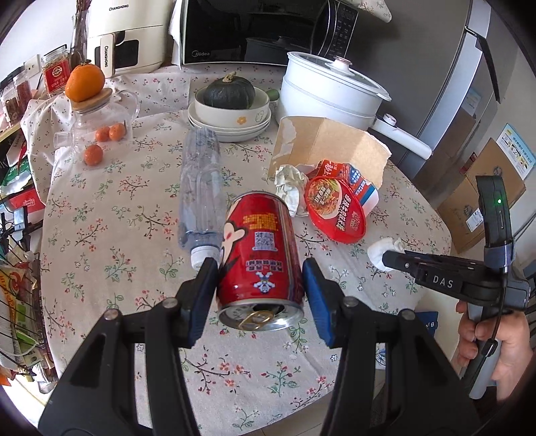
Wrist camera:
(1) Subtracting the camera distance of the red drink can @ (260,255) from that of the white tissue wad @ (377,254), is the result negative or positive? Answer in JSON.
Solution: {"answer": "positive"}
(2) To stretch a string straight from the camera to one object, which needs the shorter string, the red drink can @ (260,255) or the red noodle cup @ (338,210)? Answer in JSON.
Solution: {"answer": "the red drink can"}
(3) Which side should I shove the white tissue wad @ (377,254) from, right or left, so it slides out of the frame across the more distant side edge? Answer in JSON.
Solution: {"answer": "right"}
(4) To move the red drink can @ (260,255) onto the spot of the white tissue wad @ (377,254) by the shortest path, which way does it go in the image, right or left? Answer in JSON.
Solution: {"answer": "right"}
